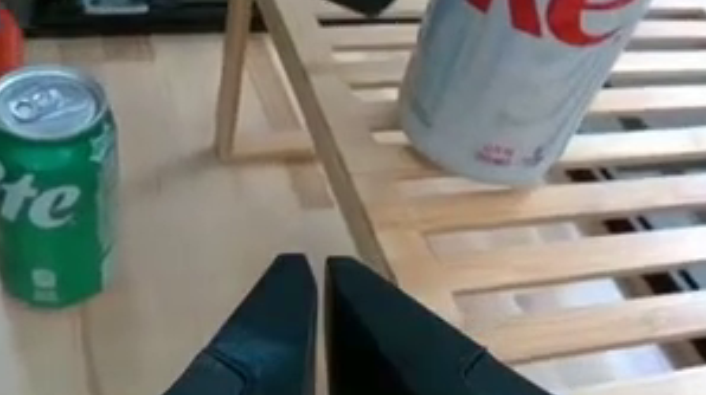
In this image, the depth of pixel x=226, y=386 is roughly 6.8 centimetres.
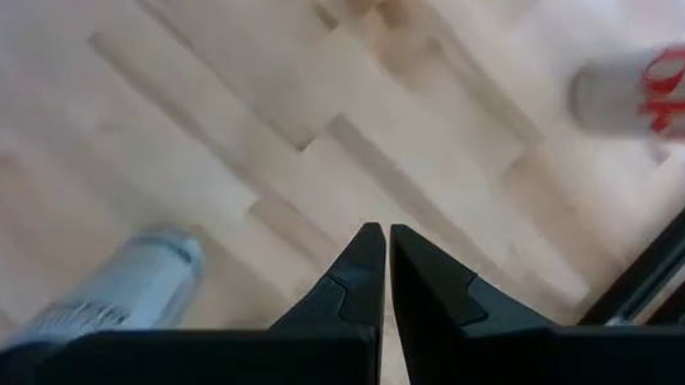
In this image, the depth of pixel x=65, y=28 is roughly 26.9 centimetres.
